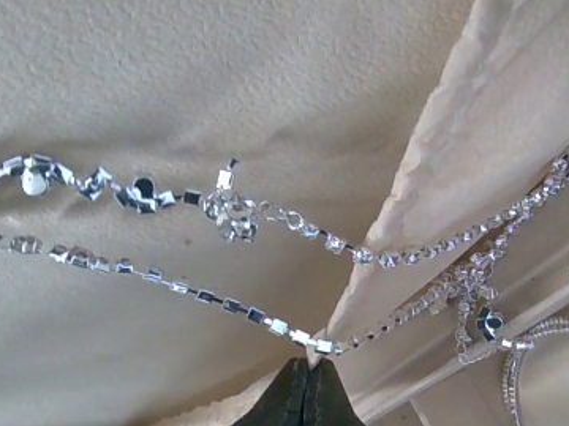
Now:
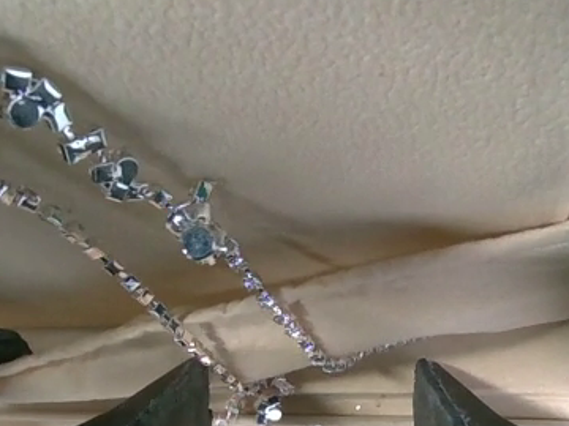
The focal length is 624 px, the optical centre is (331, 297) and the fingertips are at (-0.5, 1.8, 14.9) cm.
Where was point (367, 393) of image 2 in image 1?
[568, 253]
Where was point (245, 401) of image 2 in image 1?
[470, 324]
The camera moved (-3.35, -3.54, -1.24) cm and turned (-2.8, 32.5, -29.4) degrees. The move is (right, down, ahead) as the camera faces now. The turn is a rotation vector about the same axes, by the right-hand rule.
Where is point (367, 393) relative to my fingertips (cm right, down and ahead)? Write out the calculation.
Match in image 1: (568, 253)
Lens distortion: small
With the camera's turn undone = (568, 253) rotated by (2.8, -32.5, 29.4) degrees = (216, 254)
Disparity in x = 216 − 367 = -151 px
Pixels from centre = 216 − 331 = -115 px
Depth = (focal length × move right − pixels from centre × move ahead) ÷ disparity = (624 × (-3.35) − (-115) × (-1.24)) ÷ (-151) = (-2090.4 − 142.6) ÷ (-151) = -2233 ÷ (-151) = 14.8 cm
Right of the camera = (x − centre x) × depth ÷ focal length = (367 − 331) × 14.8 ÷ 624 = 0.9 cm
Down from the camera = (y − centre y) × depth ÷ focal length = (393 − 297) × 14.8 ÷ 624 = 2.3 cm
Offset = (right, down, depth) − fingertips = (0.9, 2.3, 14.8) − (-0.5, 1.8, 14.9) = (1.4, 0.5, -0.1) cm
Between the fingers? yes
